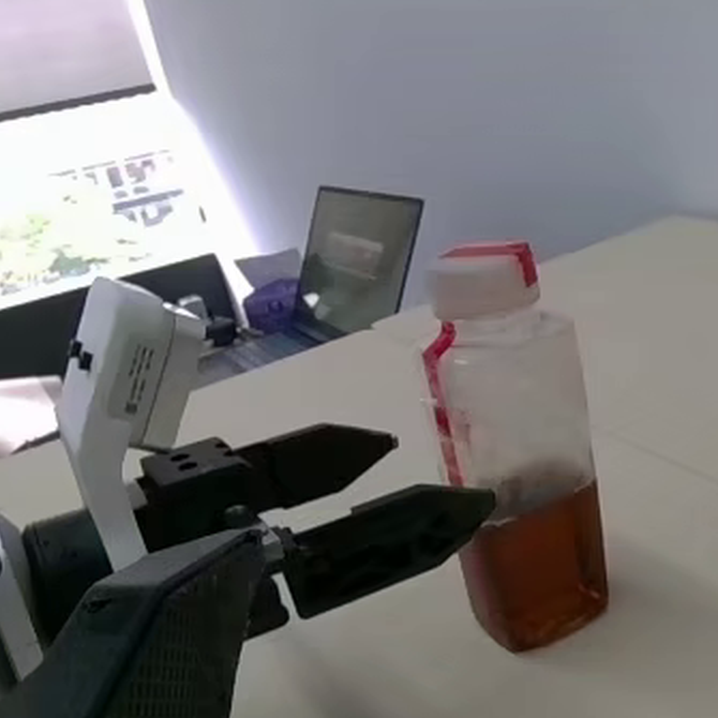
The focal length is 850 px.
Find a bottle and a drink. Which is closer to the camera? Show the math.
Bottle: pixel (502, 363), depth: about 31.3 cm
Drink: pixel (530, 566), depth: about 34.9 cm
Comparison: 31.3 < 34.9
Closer to the camera: bottle
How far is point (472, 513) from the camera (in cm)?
30.5
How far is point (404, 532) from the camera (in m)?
0.29
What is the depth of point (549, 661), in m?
0.34
